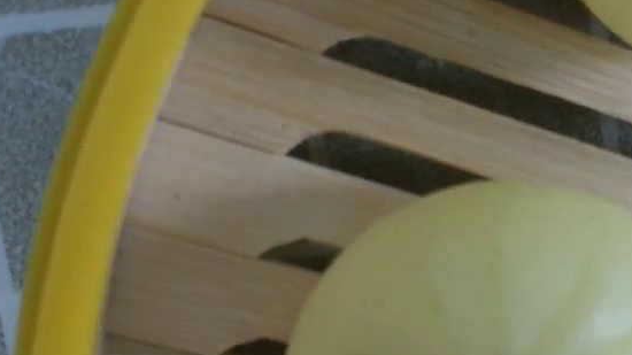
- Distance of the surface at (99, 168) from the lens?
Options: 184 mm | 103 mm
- 103 mm
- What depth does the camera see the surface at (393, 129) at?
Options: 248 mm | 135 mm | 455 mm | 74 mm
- 135 mm
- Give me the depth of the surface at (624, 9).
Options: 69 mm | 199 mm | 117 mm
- 117 mm
